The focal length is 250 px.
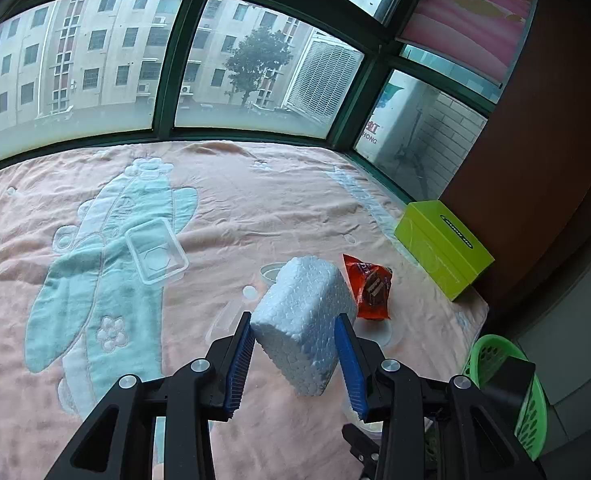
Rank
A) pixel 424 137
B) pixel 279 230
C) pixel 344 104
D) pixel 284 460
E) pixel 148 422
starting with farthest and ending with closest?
pixel 424 137
pixel 344 104
pixel 279 230
pixel 284 460
pixel 148 422

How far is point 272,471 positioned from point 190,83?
0.725 m

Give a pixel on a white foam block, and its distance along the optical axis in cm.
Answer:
[306,322], 11.3 cm

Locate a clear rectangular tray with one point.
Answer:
(156,251)

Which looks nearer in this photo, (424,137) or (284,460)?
(284,460)

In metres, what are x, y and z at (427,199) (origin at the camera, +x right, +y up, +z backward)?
(0.708, 0.227, -1.191)

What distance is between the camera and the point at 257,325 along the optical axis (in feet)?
0.366

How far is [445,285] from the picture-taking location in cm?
43.0

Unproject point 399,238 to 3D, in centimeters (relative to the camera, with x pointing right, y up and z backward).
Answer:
(23.1, 0.6, -52.3)

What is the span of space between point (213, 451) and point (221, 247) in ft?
0.822

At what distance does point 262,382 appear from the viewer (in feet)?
0.696

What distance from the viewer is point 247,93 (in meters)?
0.604

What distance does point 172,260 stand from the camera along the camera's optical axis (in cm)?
28.3

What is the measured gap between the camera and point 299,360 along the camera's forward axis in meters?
0.109

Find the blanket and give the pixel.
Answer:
(91, 386)

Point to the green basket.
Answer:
[538,414]

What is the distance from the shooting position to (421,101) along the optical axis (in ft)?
2.993

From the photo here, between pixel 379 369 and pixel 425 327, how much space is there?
1.113 feet

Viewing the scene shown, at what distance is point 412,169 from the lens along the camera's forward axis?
1.201 m

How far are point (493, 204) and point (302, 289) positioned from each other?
56.8cm
